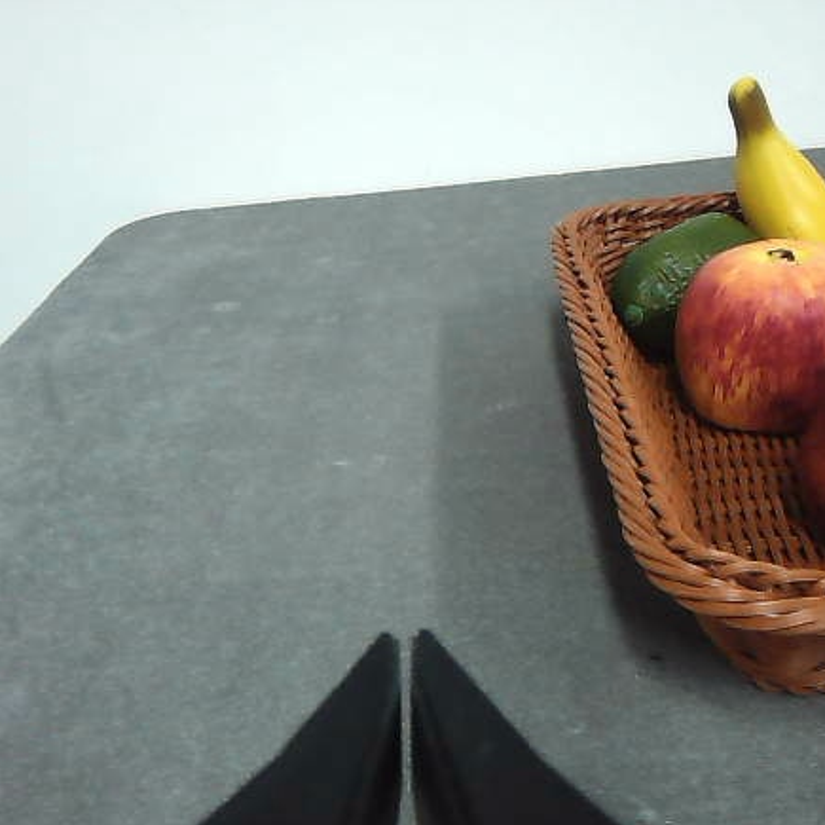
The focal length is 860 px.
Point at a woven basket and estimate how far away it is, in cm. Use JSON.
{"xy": [803, 621], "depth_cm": 20.1}
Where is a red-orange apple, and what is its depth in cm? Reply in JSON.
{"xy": [774, 325], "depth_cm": 30.6}
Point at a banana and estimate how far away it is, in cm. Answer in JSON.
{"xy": [786, 201], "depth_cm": 38.1}
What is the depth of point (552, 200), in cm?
65.7
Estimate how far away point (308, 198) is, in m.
0.720
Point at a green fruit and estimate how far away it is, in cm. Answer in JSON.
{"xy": [651, 279], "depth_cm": 37.4}
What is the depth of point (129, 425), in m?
0.427
